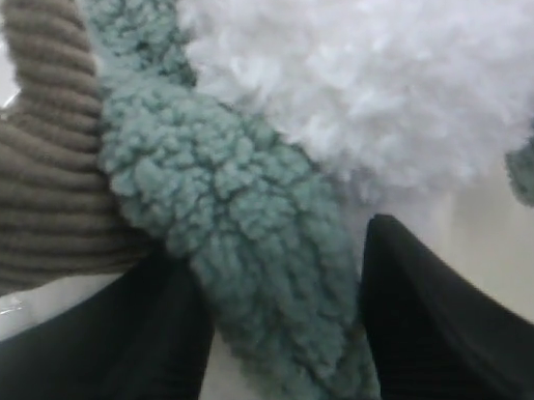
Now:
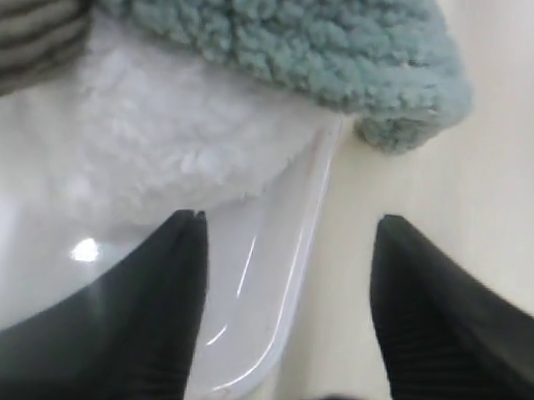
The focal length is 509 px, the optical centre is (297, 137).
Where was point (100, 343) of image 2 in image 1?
on the gripper
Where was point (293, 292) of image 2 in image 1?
out of view
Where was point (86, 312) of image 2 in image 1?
on the gripper
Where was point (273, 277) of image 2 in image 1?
out of view
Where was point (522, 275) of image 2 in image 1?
out of view
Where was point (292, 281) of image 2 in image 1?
out of view
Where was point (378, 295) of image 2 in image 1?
on the gripper
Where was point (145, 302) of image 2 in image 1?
on the gripper
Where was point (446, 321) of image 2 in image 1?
on the gripper
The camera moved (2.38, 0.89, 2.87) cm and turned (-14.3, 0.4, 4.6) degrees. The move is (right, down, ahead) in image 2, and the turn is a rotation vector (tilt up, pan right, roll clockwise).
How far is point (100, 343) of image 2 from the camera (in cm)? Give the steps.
Same point in image 1: it moves with the camera, so can't triangulate
Depth by eye ≈ 6.3 cm
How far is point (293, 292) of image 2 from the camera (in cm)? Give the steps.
Same point in image 1: out of view, so can't triangulate
Depth by eye ≈ 18.7 cm
